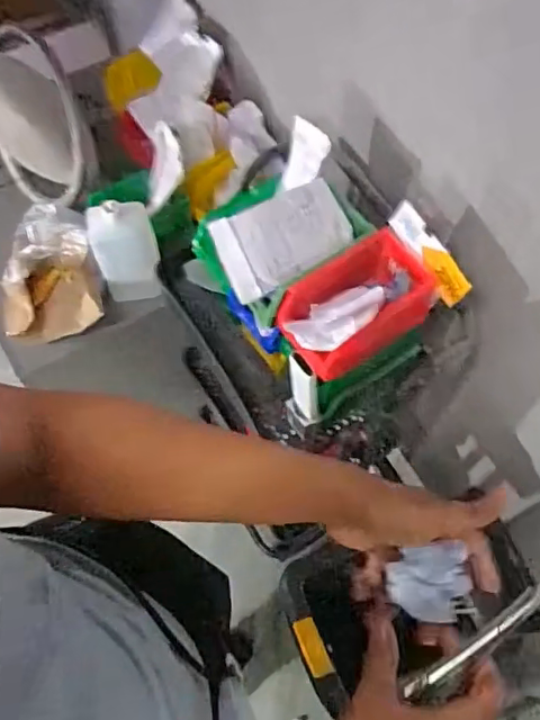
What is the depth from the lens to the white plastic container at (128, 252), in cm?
103.4
